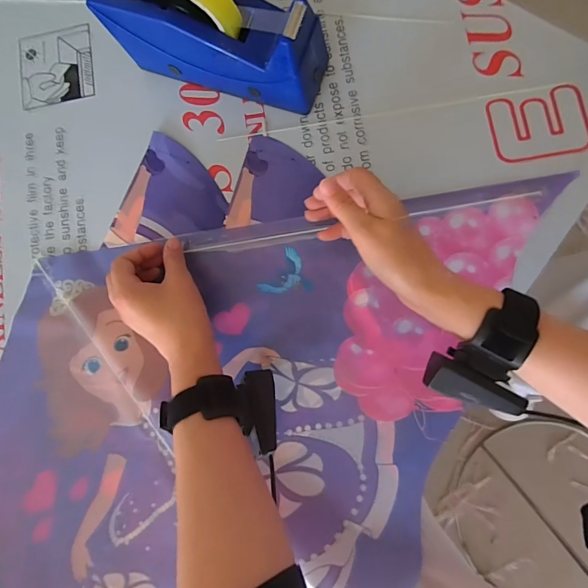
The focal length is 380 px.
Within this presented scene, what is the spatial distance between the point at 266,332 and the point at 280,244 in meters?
0.090

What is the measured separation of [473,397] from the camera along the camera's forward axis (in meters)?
0.281

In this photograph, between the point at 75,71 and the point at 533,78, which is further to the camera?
the point at 75,71

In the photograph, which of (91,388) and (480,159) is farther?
(91,388)

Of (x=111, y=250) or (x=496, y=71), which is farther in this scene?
(x=111, y=250)

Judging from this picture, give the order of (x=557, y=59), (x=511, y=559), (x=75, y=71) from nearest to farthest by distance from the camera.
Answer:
(x=557, y=59) < (x=75, y=71) < (x=511, y=559)

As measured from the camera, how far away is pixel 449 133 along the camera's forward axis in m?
0.355

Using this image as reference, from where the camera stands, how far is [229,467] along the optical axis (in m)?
0.285

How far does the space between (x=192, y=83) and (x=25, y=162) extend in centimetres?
21.3

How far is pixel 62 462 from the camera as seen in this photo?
16.87 inches

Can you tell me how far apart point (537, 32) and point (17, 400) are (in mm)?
664

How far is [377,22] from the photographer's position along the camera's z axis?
37.4cm

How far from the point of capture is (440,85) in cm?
35.4

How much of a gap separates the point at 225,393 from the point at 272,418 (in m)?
0.050

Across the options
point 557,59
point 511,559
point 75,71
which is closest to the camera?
point 557,59

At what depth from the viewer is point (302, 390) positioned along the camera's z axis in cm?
38.2

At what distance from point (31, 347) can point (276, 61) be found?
15.23 inches

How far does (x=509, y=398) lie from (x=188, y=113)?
41.5 centimetres

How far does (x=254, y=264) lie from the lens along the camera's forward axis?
396mm

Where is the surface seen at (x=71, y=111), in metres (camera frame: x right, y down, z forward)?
(-0.256, -0.213, 0.442)

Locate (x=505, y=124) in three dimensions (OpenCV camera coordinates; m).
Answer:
(0.213, -0.171, 0.350)

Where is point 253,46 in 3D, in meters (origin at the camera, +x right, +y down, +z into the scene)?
(-0.037, -0.226, 0.328)

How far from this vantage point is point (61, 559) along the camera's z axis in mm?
425
